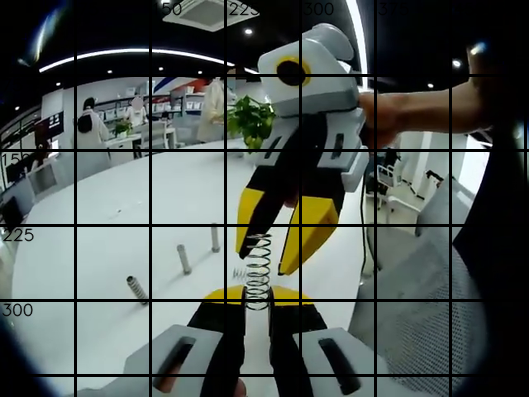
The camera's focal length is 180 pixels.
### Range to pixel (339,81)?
approx. 9 cm

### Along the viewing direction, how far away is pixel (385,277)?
approx. 22 cm

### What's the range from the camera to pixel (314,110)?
approx. 13 cm

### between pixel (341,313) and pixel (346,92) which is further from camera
pixel (341,313)

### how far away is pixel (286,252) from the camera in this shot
approx. 10 cm

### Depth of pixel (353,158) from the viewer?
approx. 10 cm

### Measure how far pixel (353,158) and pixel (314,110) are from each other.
approx. 6 cm

